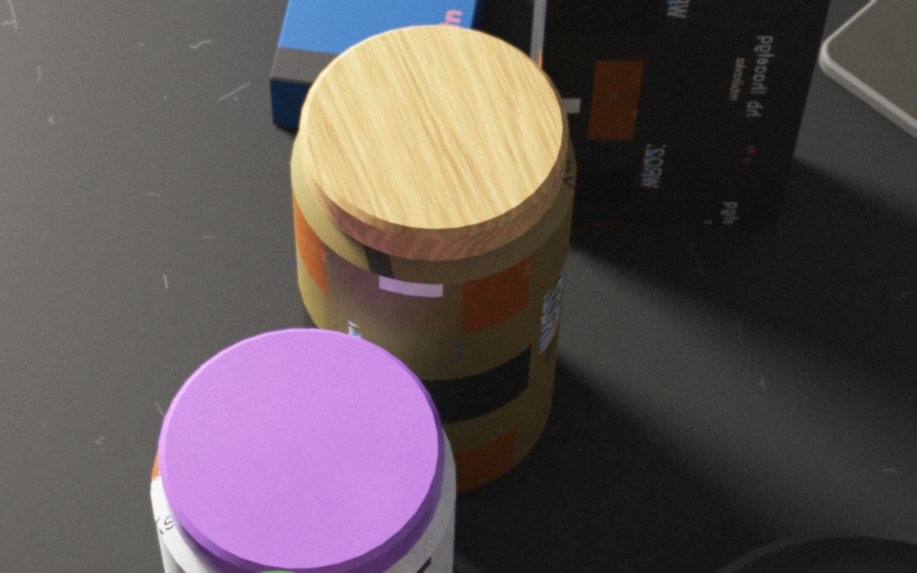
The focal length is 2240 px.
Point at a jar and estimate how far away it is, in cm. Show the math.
Pixel: (304, 463)
Endpoints: (157, 450), (450, 450)
Apparent size = 450 - 157 = 293 px
Real size ≈ 8.5 cm
Distance = focal length · real size / apparent size = 2240 · 8.5 / 293 = 65.0 cm
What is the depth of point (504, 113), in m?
0.648
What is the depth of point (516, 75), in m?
0.656
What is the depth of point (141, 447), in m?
0.758
